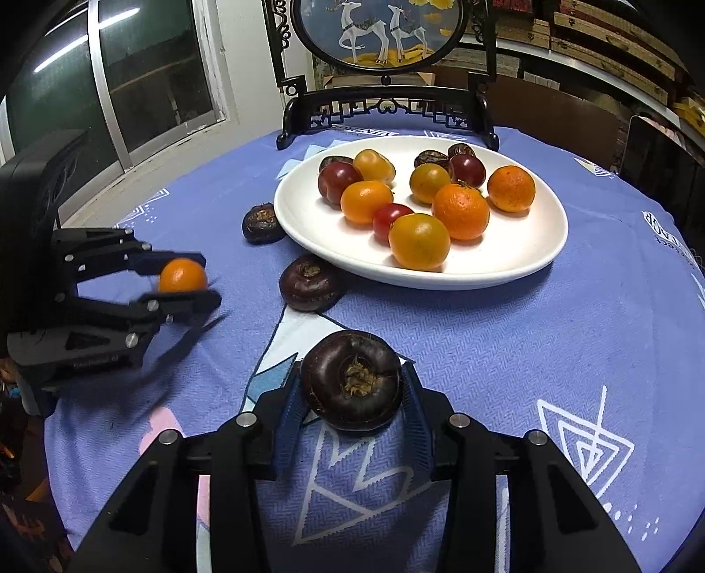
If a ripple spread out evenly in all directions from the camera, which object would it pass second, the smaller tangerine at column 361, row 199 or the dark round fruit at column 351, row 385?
the smaller tangerine
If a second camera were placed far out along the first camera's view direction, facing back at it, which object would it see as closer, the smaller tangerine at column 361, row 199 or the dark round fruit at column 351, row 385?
the smaller tangerine
